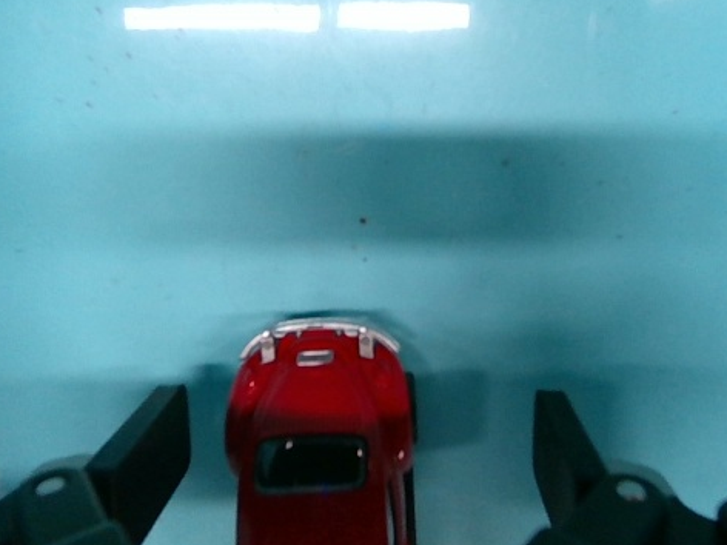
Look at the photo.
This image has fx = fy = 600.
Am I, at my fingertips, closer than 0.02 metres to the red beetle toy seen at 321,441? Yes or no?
No
